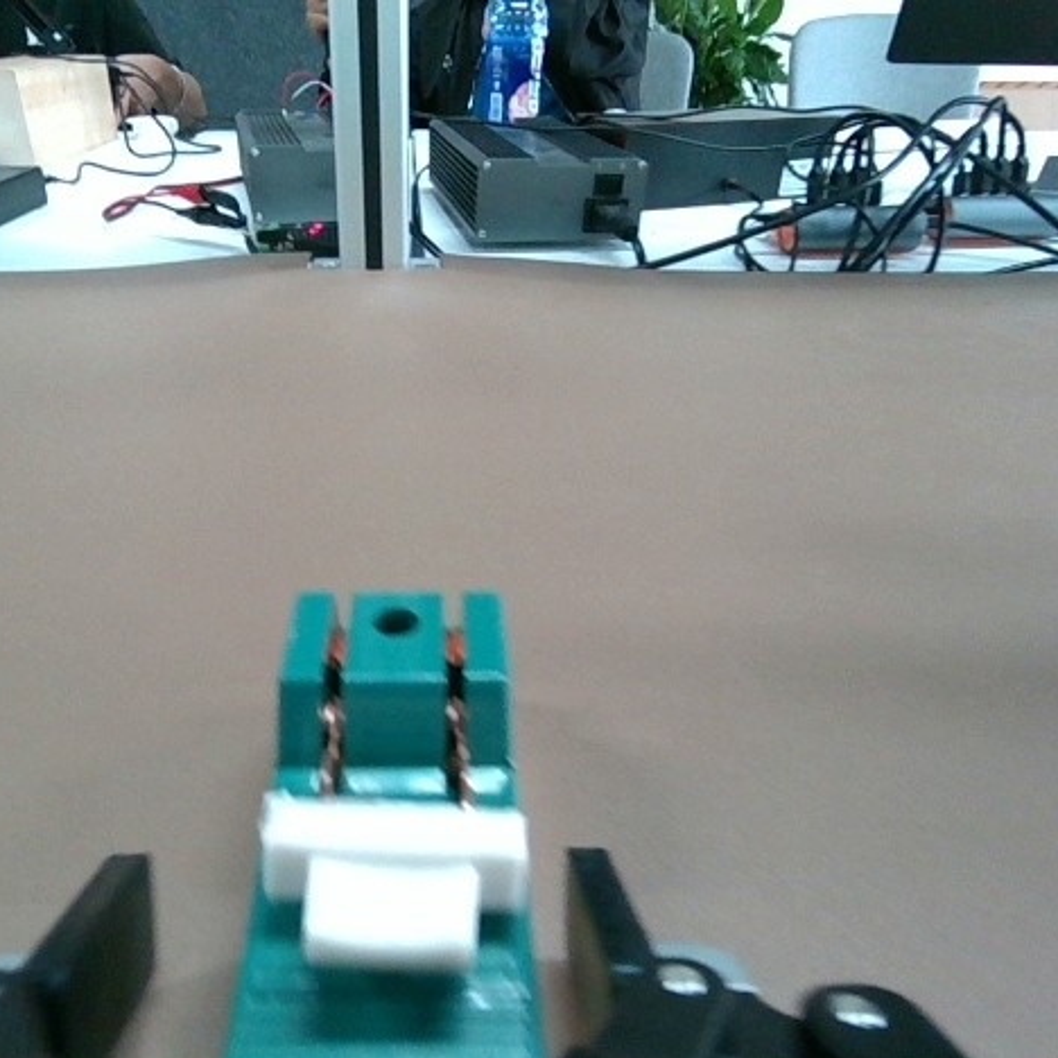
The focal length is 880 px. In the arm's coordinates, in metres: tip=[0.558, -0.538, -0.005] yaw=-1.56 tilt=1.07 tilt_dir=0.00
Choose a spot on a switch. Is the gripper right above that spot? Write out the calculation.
Switch: at (392, 690)
Where the gripper would land: (361, 883)
Error right in the picture ≈ 0.006 m
Error up in the picture ≈ 0.008 m
Picture right, in the arm's axes = (cos(yaw), sin(yaw)) = (cos(-1.56), sin(-1.56)) = (0.011, -1.000)
Picture up, in the arm's axes = (-sin(yaw), cos(yaw)) = (1.000, 0.011)
Move = error right * picture right + error up * picture up = 0.006 * (0.011, -1.000) + 0.008 * (1.000, 0.011) = (0.008, -0.006) m
Target = tip + move = (0.558, -0.538) + (0.008, -0.006) = (0.566, -0.544) m
Length of the move = sqrt(0.008^2 + (-0.006)^2) = 0.010 m
Lined up (within 0.02 m)? 0.010 < 0.02, so yes
